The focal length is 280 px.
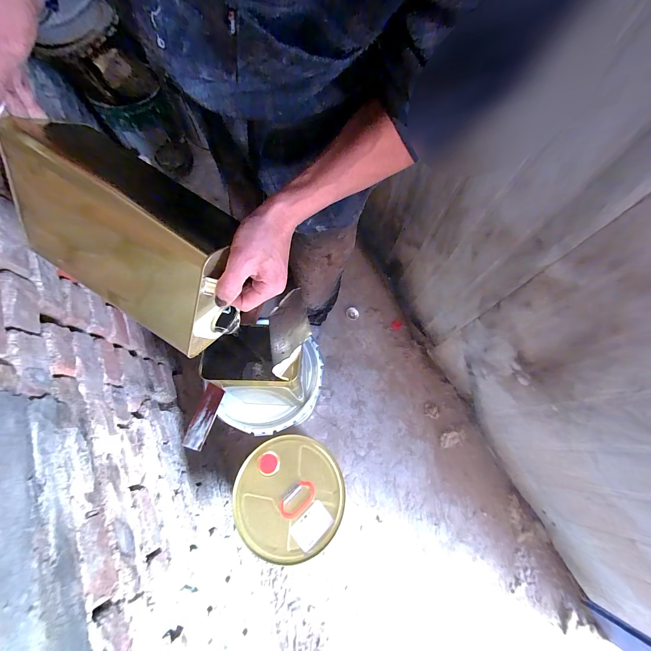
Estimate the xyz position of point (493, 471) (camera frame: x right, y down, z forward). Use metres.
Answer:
(0.569, 0.495, 0.950)

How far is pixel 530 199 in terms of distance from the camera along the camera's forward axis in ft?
1.718

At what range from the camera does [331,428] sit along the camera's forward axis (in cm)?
102.2

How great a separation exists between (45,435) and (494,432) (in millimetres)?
1053

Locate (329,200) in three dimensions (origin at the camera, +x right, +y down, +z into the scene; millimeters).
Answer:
(4, -137, 306)

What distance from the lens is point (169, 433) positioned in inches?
30.35

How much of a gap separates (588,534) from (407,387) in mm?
578

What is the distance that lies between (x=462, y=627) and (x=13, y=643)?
1.077 metres

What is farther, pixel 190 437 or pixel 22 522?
pixel 190 437

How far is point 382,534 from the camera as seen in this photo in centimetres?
90.6

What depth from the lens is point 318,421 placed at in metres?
1.031

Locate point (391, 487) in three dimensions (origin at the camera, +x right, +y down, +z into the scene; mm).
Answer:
(224, 549, 948)

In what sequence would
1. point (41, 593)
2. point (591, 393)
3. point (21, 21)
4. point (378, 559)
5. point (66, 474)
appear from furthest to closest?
point (378, 559) → point (591, 393) → point (66, 474) → point (41, 593) → point (21, 21)

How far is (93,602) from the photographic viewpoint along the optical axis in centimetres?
38.7

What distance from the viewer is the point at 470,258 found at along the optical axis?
0.711 metres

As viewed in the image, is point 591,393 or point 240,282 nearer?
point 240,282

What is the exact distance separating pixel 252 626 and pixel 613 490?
916mm

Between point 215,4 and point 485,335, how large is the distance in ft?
2.672

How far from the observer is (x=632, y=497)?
0.558 meters

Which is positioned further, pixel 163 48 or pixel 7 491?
pixel 7 491

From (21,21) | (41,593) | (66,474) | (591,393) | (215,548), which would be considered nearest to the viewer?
(21,21)

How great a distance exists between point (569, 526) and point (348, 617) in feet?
2.227

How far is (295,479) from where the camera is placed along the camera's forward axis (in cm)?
68.5
